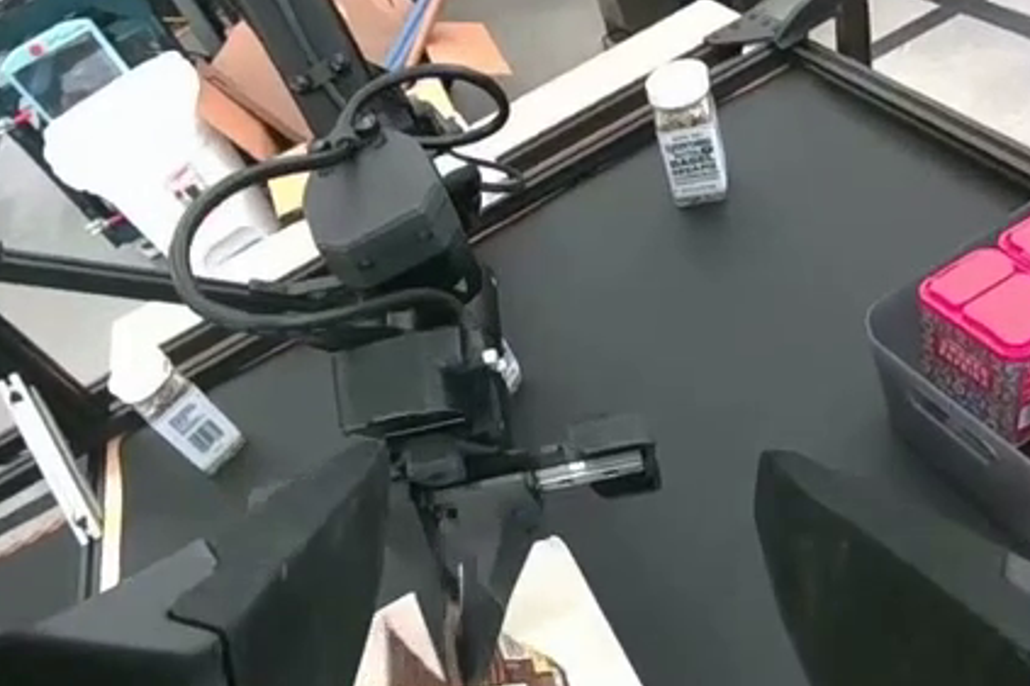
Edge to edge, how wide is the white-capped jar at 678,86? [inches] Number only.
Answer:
1.8
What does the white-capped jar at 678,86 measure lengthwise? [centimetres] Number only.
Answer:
11.4
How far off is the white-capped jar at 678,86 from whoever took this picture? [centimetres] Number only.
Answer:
58.1
